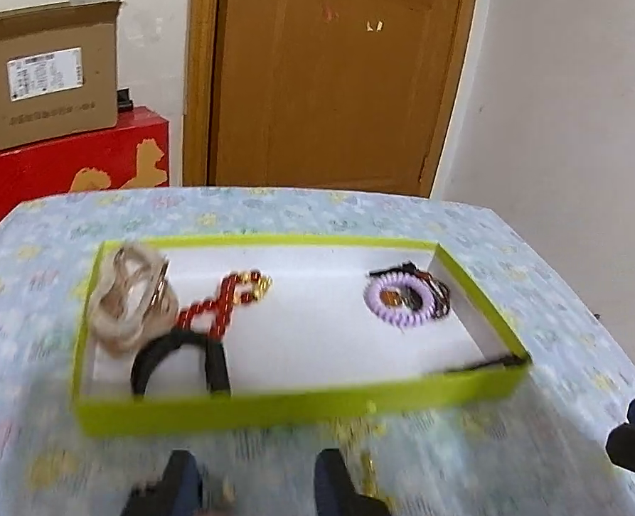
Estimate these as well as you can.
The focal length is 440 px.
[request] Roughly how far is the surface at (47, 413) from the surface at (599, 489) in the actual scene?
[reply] roughly 35.1 centimeters
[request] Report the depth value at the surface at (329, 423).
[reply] roughly 23.0 centimeters
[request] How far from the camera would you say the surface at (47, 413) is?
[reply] roughly 19.6 centimeters
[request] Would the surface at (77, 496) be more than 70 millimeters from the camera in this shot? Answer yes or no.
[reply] yes
